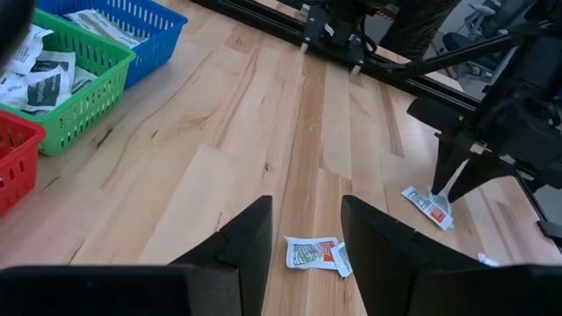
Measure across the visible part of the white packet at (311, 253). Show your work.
True size ≈ 2.5 cm
Endpoints: (311, 239), (311, 267)
Size in the image = 267 − 239 = 28 px
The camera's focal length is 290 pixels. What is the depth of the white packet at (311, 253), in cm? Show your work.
Distance from the camera = focal length × true size ÷ size in the image = 290 × 2.5 ÷ 28 = 25.9 cm
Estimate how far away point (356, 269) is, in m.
0.090
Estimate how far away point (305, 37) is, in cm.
51.1
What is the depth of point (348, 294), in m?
0.241
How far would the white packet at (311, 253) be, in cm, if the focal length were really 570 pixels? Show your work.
Distance from the camera = focal length × true size ÷ size in the image = 570 × 2.5 ÷ 28 = 50.9 cm
